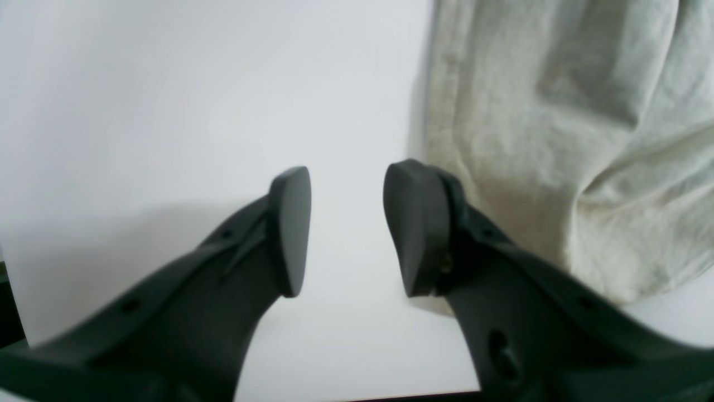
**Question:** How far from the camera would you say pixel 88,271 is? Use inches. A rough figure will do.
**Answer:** Pixel 88,271 sits 9 inches from the camera.

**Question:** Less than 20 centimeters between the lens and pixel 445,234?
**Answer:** Yes

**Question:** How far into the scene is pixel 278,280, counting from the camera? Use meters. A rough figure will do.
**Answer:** The camera is separated from pixel 278,280 by 0.10 meters.

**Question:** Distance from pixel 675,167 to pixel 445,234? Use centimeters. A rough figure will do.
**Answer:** The distance from pixel 445,234 to pixel 675,167 is 15 centimeters.

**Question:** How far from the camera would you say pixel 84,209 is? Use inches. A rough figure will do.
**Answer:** In this image, the depth of pixel 84,209 is roughly 9 inches.

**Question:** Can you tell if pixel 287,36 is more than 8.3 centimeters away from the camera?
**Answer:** Yes

